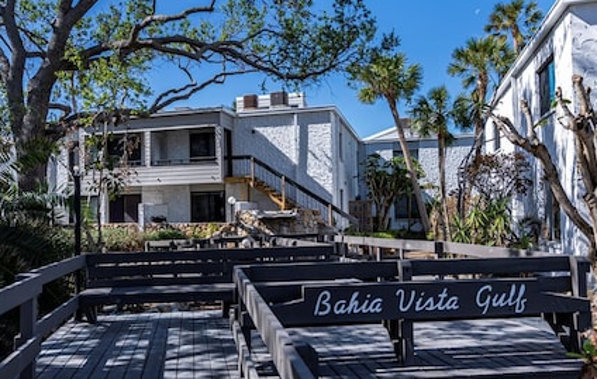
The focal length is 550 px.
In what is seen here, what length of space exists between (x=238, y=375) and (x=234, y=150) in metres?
21.0

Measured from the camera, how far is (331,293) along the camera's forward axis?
4451 millimetres

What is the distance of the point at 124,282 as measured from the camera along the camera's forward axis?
7028 millimetres

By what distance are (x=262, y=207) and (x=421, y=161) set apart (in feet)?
30.3

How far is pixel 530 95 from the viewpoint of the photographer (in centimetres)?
1435

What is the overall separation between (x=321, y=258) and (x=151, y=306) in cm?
484

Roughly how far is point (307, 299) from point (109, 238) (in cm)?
1476

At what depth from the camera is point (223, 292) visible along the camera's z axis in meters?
6.71

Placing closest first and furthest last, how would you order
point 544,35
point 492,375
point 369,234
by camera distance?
1. point 492,375
2. point 544,35
3. point 369,234

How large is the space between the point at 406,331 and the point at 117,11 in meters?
16.3

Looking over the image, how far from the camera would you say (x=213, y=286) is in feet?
23.1

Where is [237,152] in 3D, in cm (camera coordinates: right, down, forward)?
(-282, -168, 2527)

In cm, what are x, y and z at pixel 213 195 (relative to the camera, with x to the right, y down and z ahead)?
(-395, 26, 2541)

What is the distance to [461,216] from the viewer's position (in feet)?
56.7

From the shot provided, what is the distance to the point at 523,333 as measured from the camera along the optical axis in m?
6.87

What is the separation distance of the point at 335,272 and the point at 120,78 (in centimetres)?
1254

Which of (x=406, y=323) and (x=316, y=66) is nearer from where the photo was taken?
(x=406, y=323)

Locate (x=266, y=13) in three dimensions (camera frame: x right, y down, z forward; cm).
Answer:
(-96, -526, 1652)

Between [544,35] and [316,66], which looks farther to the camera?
[316,66]

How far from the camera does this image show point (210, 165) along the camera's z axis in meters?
24.0

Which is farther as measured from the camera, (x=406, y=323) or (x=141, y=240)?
(x=141, y=240)

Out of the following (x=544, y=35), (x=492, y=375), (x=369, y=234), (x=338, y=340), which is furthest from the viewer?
(x=369, y=234)

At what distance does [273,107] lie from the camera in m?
25.6
